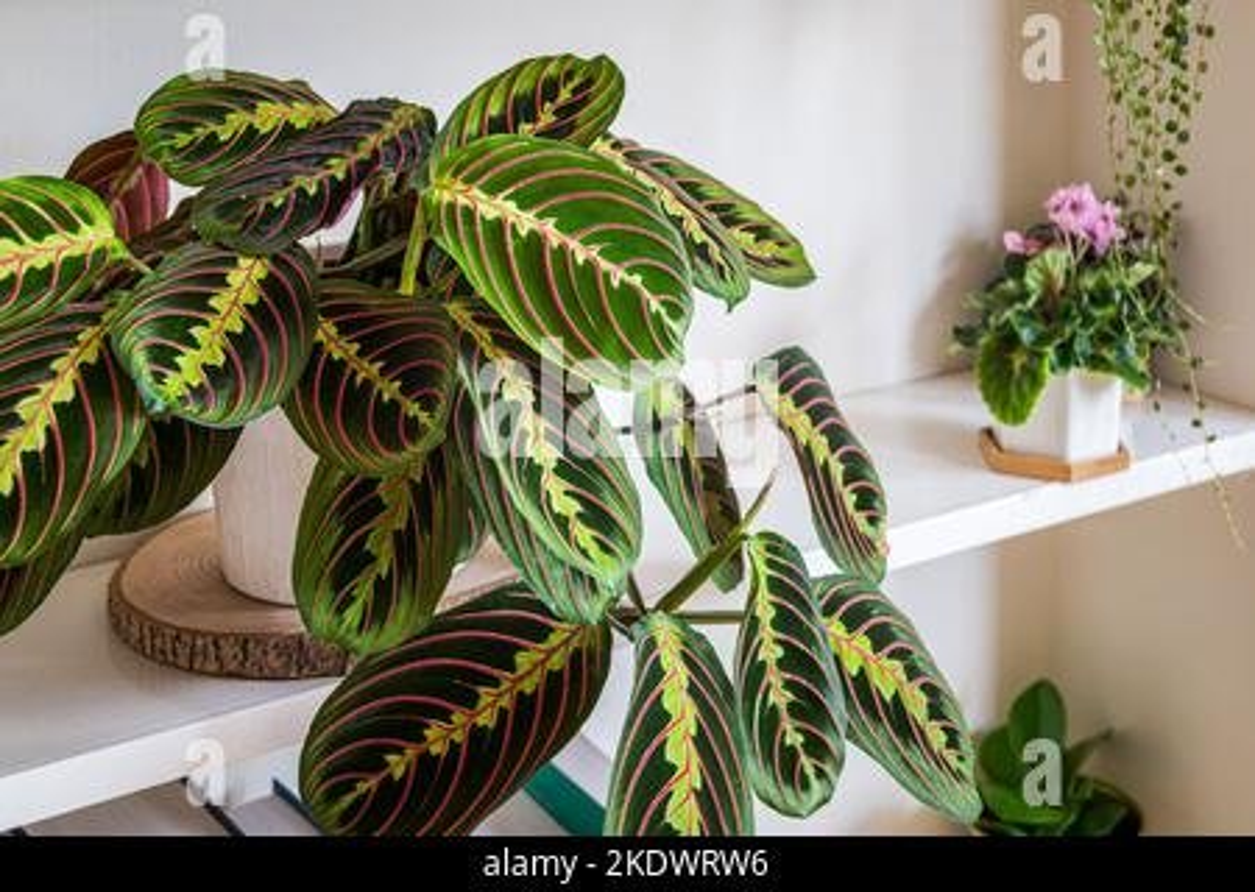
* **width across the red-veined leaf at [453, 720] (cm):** 7.3
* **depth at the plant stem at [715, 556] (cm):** 110.6
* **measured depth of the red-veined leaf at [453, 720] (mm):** 1049
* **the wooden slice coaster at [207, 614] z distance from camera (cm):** 118.7
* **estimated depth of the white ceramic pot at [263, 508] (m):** 1.177
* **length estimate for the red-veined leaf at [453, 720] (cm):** 13.9
